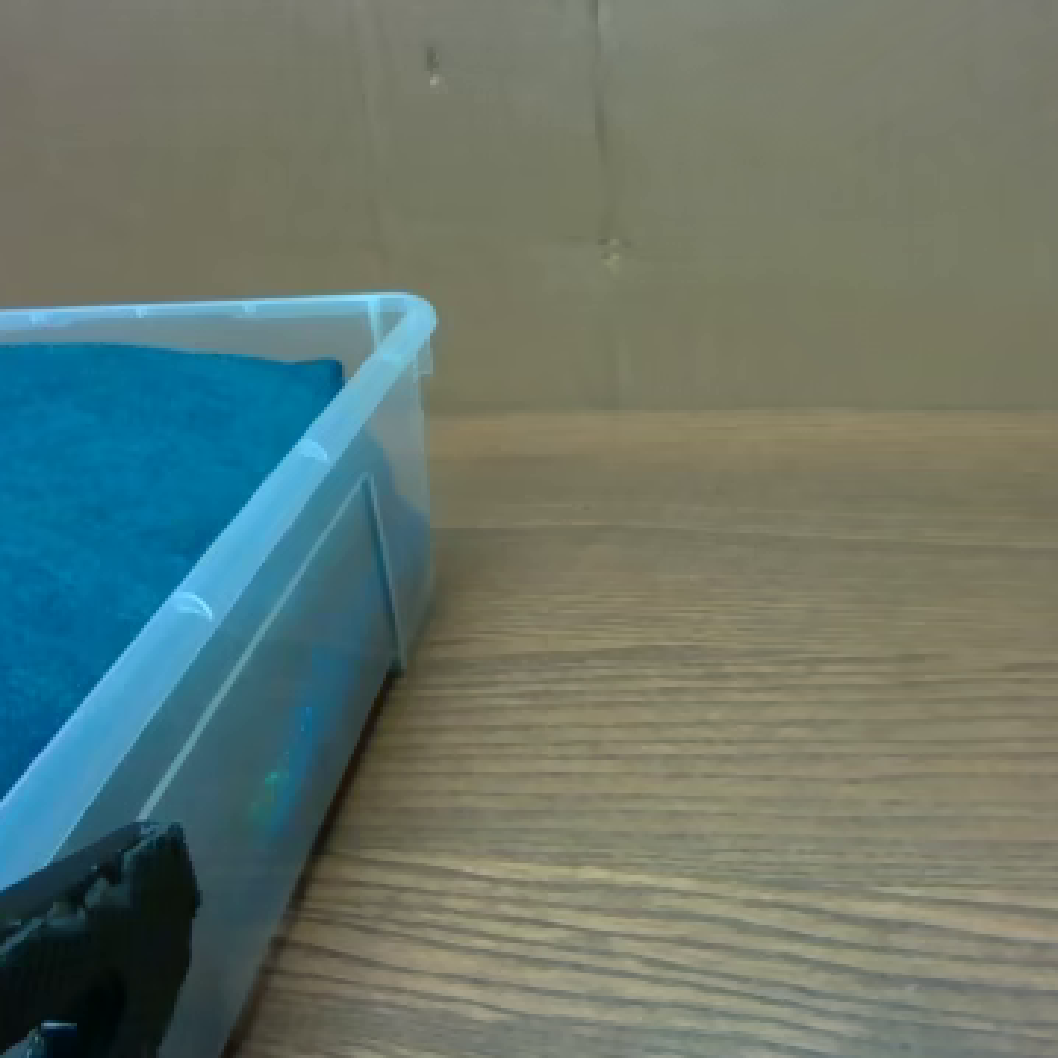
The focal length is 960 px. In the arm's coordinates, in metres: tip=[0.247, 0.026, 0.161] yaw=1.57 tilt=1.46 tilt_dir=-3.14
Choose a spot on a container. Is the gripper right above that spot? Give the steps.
Container: at (305, 561)
Spot straight below the gripper: below the picture
Offset right in the picture ≈ -0.103 m
Offset up in the picture ≈ 0.175 m
Picture right, in the arm's axes = (cos(yaw), sin(yaw)) = (cos(1.57), sin(1.57)) = (0.001, 1.000)
Picture up, in the arm's axes = (-sin(yaw), cos(yaw)) = (-1.000, 0.001)
Move = offset right × picture right + offset up × picture up = -0.103 × (0.001, 1.000) + 0.175 × (-1.000, 0.001) = (-0.175, -0.103) m
Goal = tip + move = (0.247, 0.026) + (-0.175, -0.103) = (0.072, -0.077) m
Distance to move = √((-0.175)² + (-0.103)²) = 0.203 m
Lined up (within 0.02 m)? 0.203 ≥ 0.02, so no
